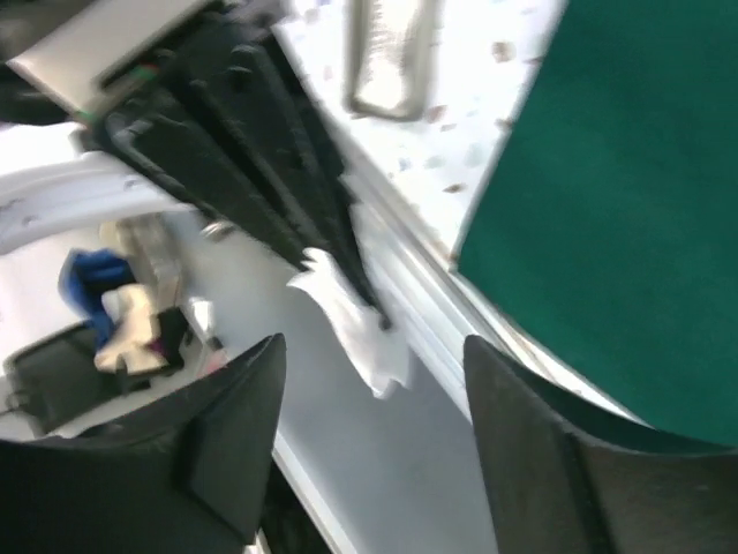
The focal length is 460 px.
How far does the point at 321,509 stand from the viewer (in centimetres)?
82.8

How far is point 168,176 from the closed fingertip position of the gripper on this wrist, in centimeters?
9.4

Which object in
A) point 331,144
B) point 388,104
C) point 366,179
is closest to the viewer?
point 331,144

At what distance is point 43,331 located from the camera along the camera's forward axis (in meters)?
2.166

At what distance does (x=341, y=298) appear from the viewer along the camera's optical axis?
0.608 feet

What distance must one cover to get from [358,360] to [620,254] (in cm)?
25.8

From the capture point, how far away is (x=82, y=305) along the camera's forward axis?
1874 mm

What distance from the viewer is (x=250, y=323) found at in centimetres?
79.8

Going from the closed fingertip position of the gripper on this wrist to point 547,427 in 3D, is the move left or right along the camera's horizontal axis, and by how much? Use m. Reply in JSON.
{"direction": "right", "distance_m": 0.028}

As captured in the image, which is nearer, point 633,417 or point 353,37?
point 633,417

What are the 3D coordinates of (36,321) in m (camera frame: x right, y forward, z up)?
(-1.655, 2.169, -0.179)

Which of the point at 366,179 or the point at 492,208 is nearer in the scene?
the point at 492,208

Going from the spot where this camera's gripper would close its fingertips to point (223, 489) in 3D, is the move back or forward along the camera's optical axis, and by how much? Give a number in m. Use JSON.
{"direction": "back", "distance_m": 0.068}

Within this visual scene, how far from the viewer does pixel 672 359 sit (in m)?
0.345

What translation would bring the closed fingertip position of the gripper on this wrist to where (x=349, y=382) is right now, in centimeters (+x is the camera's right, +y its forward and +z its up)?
(-3.9, 49.5, -12.1)

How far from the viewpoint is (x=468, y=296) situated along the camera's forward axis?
0.467 m

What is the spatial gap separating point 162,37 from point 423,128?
12.70 inches

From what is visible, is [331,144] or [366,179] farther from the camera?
[366,179]

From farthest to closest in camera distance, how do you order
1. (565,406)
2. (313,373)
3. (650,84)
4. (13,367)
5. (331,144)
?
(13,367), (313,373), (650,84), (331,144), (565,406)

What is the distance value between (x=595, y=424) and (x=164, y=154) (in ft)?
0.502

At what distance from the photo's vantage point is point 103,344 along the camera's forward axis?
6.488 ft

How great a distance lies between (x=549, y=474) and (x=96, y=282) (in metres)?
2.195

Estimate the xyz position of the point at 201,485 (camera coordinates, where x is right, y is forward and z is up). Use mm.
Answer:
(-28, 72, -32)

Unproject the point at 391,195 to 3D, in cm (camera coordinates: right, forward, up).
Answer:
(1.4, 49.6, 9.7)

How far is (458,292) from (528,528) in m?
0.402

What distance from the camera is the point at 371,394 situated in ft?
2.024

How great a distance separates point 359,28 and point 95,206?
0.299 meters
